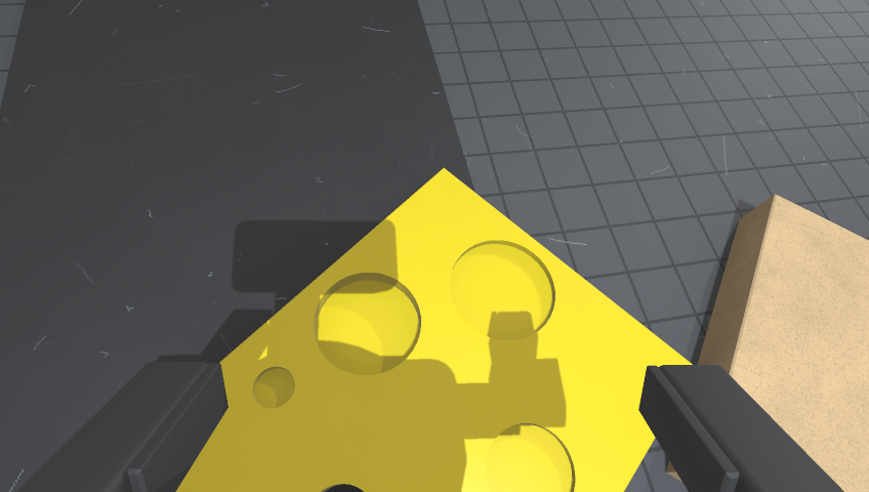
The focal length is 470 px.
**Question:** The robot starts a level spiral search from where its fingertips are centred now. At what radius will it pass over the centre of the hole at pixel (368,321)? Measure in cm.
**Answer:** 4.8 centimetres

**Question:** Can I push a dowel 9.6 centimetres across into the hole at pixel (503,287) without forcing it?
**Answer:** no

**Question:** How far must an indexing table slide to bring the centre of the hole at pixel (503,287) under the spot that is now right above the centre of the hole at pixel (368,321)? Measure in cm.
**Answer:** 6.4 centimetres

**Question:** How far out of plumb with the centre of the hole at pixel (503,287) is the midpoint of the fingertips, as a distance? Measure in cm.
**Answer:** 7.7 centimetres

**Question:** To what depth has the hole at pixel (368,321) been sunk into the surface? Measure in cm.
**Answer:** 0.9 centimetres

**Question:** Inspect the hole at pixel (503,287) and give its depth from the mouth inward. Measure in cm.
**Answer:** 0.4 centimetres

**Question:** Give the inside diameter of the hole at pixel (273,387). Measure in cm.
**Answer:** 1.6 centimetres

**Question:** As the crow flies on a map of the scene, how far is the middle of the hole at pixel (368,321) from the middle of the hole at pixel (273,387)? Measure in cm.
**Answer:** 4.5 centimetres

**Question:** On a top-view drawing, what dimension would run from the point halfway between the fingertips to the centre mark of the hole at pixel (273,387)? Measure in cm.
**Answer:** 5.5 centimetres

